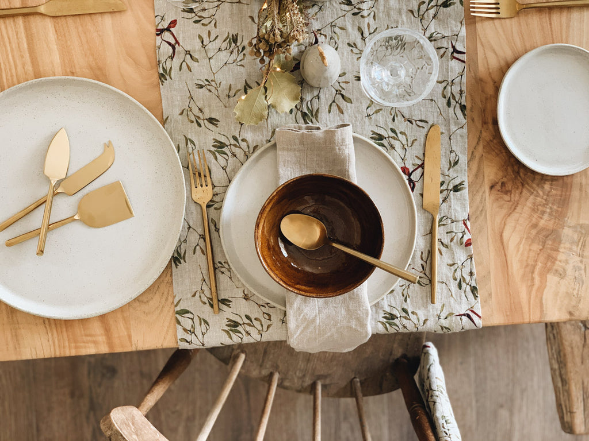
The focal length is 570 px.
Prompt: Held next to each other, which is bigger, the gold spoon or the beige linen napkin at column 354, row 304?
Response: The beige linen napkin.

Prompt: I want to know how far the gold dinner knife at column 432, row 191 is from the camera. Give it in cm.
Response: 74.2 centimeters.

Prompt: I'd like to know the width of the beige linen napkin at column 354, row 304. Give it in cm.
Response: 9.8 centimeters.

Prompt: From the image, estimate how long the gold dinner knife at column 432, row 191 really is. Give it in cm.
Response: 22.9 centimeters.

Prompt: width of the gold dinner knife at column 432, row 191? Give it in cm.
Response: 2.1 centimeters.

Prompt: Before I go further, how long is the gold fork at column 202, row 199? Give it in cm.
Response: 21.0 centimeters.

